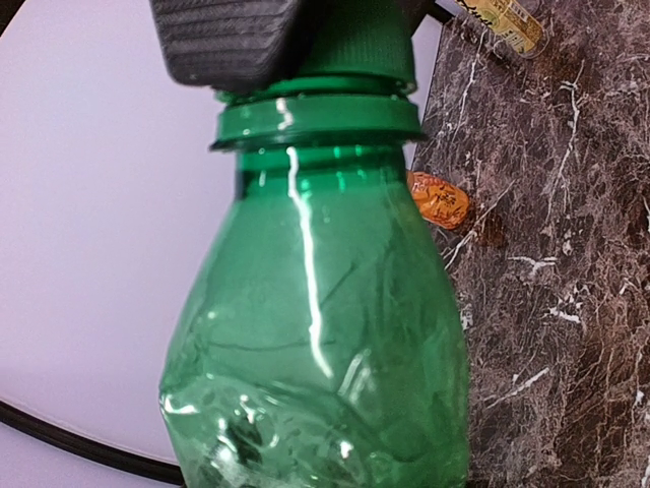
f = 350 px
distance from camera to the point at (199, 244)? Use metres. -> 0.575 metres
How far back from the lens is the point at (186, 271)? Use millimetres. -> 567 millimetres
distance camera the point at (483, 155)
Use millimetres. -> 469 millimetres
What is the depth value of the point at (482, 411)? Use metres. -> 0.322 metres
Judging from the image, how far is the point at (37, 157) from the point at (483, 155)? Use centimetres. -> 75.4 centimetres
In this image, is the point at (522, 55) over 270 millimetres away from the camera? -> Yes
